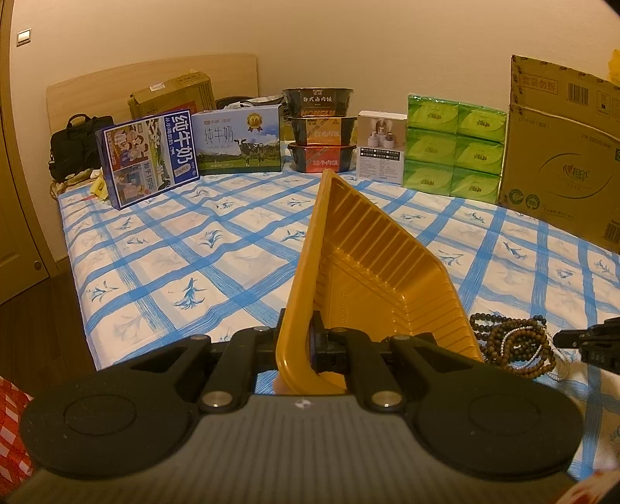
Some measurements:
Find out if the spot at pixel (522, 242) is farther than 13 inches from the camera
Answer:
yep
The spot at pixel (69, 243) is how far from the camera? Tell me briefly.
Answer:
Maybe 21.0 inches.
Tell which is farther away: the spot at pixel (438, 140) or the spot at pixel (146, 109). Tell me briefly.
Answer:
Looks like the spot at pixel (146, 109).
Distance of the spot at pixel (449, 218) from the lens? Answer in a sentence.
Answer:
The spot at pixel (449, 218) sits about 22.1 inches away.
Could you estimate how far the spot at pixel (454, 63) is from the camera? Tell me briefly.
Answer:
About 38.6 inches.
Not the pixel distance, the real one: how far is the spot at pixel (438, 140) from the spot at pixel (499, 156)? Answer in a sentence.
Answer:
I get 6.6 inches.
